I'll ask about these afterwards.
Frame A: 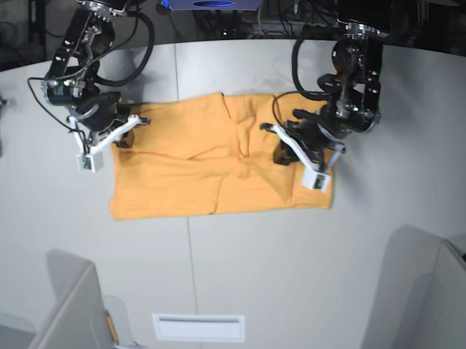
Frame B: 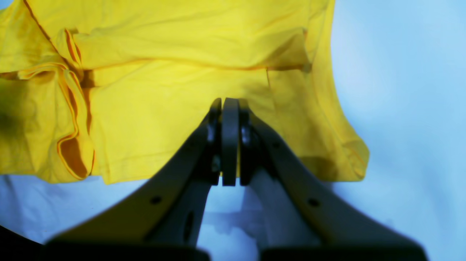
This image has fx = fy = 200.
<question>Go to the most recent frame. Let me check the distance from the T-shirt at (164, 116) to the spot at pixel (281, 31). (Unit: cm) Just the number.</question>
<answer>13.6</answer>
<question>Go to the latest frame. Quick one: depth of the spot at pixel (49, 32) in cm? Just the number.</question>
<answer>23.5</answer>
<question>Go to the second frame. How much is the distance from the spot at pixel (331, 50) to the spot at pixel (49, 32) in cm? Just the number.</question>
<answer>31.6</answer>
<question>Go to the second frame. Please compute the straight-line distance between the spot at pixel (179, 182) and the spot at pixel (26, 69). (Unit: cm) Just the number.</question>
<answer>29.3</answer>
